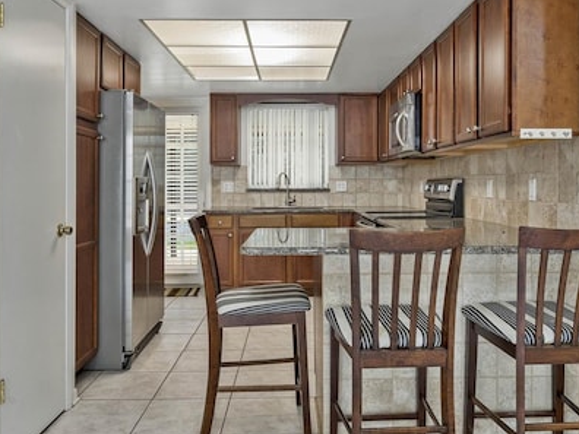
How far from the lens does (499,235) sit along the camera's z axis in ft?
8.65

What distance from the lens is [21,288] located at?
2333 mm

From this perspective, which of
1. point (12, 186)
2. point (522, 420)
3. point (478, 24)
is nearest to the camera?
point (522, 420)

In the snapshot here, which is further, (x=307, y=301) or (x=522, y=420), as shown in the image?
(x=307, y=301)

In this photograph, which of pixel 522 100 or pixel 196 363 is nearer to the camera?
pixel 522 100

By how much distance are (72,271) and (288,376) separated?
4.51ft

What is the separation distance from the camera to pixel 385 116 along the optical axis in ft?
17.4

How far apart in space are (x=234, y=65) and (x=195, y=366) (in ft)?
7.78

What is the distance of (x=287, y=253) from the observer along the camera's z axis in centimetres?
223

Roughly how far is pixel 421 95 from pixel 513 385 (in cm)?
213

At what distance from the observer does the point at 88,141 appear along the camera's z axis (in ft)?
10.5

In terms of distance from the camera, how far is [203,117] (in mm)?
5959

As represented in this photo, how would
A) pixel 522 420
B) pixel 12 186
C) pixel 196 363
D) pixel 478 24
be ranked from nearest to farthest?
1. pixel 522 420
2. pixel 12 186
3. pixel 478 24
4. pixel 196 363

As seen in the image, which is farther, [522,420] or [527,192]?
[527,192]

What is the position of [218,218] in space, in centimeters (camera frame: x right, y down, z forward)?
(-70, 1, 544)

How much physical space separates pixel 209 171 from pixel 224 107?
0.73 m

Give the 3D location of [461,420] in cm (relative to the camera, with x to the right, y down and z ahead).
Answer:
(76, 89, 245)

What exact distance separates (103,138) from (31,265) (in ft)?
3.87

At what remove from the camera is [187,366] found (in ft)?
11.5

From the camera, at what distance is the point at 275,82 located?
5.07m

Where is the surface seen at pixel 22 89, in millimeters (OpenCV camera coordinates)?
(-1134, -542, 2314)

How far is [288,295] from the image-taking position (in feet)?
7.92

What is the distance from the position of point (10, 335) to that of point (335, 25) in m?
2.39
